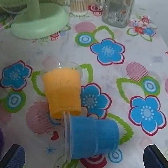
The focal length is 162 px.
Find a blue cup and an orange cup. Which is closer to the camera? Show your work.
Blue cup: pixel (91, 137), depth ≈ 21.6 cm
Orange cup: pixel (62, 92), depth ≈ 25.5 cm
Compare the depths: 21.6 < 25.5
Closer: blue cup
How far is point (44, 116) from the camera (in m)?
0.29
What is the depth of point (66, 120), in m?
0.21
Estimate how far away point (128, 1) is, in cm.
34.1
